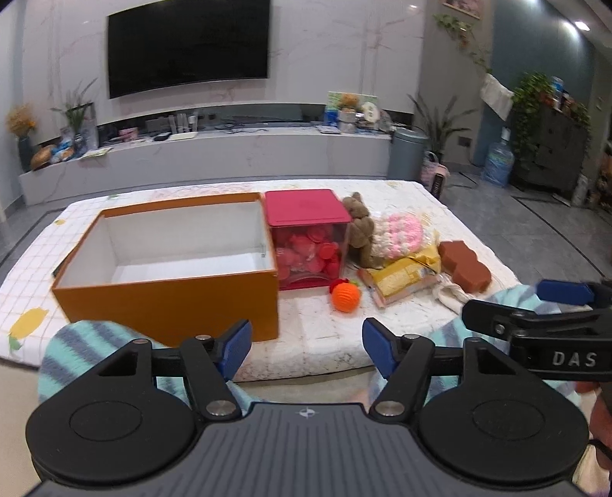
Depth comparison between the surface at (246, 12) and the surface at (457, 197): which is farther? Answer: surface at (457, 197)
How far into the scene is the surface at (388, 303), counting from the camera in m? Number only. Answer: 0.43
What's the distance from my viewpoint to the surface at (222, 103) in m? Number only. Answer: 1.80
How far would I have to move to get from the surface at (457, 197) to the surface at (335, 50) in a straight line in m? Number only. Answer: 1.37
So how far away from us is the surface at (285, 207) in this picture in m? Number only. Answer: 0.42
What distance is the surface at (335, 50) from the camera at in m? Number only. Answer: 1.69
